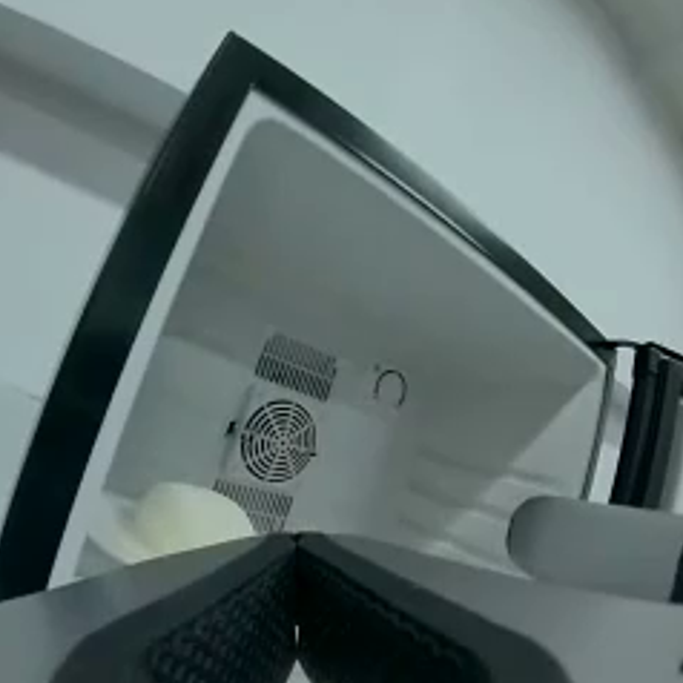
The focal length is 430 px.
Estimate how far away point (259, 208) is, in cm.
26.1
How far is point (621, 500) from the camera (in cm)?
28.5
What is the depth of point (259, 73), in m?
0.182
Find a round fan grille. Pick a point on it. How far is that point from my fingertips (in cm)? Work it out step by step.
Where the fingertips would meet: pixel (321, 529), depth ≈ 11.0 cm
Round fan grille: pixel (279, 434), depth ≈ 40.2 cm
Forward = object depth - fingertip depth = 40.2 - 11.0 = 29.2 cm
Right of the fingertips ≈ -1.9 cm
Down from the fingertips ≈ 4.6 cm
Total distance = sqrt(forward^2 + right^2 + down^2) = sqrt(29.2^2 + (-1.9)^2 + 4.6^2) = 29.6 cm
